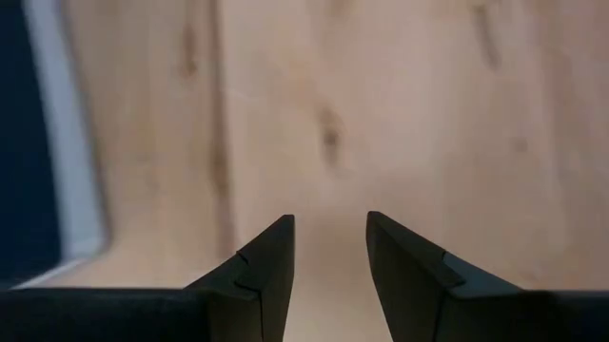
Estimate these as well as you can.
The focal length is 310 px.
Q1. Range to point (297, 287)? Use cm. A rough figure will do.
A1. Roughly 14 centimetres from the viewpoint.

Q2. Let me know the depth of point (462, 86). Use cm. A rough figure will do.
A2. Approximately 12 centimetres.

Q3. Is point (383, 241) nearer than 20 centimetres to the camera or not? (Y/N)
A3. Y.

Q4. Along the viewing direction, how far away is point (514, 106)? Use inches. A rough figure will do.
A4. Somewhere near 5 inches.

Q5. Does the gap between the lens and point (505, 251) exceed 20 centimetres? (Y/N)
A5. N.

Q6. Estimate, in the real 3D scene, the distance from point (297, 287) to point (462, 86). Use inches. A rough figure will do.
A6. Around 4 inches.

